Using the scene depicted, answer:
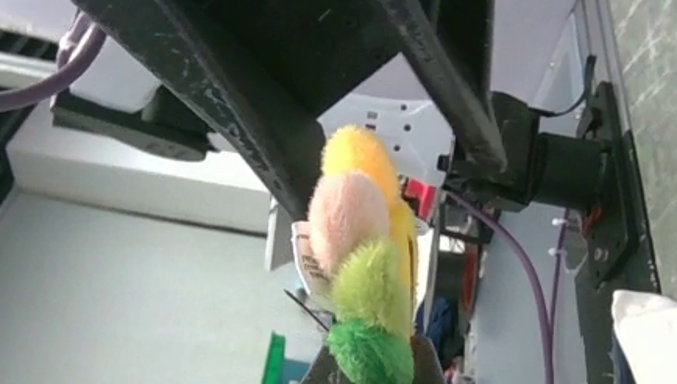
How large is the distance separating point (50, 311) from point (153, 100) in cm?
324.2

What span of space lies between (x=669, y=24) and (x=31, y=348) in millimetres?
3358

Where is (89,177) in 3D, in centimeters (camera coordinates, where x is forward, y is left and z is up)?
(373.9, 129.5, 6.6)

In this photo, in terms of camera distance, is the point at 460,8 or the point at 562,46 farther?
the point at 562,46

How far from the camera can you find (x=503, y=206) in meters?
0.577

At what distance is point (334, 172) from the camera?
0.388 feet

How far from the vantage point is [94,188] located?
3.776 m

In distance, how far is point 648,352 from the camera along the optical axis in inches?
15.57

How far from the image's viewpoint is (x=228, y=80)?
0.173 meters

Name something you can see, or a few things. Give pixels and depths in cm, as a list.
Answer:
- brooch (362, 248): 10.5 cm

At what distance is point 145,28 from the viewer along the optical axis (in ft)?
0.588

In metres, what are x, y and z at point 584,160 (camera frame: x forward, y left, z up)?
(0.562, -0.209, 0.027)

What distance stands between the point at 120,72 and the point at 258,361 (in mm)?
2924

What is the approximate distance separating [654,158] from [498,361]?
0.420 meters

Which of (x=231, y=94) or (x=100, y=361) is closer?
(x=231, y=94)

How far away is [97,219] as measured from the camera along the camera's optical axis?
3807 mm

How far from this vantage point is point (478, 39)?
189 millimetres

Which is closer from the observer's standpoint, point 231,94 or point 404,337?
point 404,337
